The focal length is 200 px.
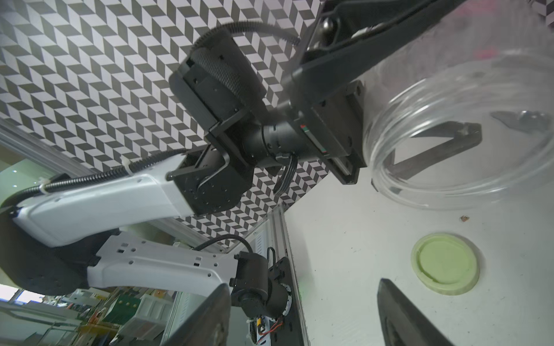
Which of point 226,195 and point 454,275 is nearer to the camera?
point 226,195

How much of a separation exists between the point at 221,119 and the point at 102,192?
0.499 feet

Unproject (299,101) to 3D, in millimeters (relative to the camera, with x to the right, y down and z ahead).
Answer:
(14, -39, 116)

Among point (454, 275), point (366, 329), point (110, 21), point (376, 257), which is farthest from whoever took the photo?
point (110, 21)

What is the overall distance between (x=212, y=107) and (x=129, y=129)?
1.502 ft

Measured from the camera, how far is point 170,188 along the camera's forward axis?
0.200m

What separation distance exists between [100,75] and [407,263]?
677 millimetres

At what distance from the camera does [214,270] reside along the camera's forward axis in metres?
0.319

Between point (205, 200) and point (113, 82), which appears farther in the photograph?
point (113, 82)

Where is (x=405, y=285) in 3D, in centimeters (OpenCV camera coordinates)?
(19.1, 15.7, 27.5)

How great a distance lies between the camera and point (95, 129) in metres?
0.496

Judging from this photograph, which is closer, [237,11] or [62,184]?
[62,184]

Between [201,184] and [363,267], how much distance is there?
0.992 ft

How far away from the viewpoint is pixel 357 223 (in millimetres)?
393

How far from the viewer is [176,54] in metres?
0.440

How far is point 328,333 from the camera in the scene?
0.309 meters

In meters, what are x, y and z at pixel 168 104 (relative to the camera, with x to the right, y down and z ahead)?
(-0.257, -0.152, 0.488)

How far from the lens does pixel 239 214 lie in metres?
0.642

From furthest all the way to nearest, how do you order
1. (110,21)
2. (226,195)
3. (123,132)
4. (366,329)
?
1. (123,132)
2. (110,21)
3. (366,329)
4. (226,195)

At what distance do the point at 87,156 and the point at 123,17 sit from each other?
328mm

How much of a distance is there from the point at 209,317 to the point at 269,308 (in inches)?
12.72

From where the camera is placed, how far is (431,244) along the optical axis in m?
0.277

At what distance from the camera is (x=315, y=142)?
137 mm
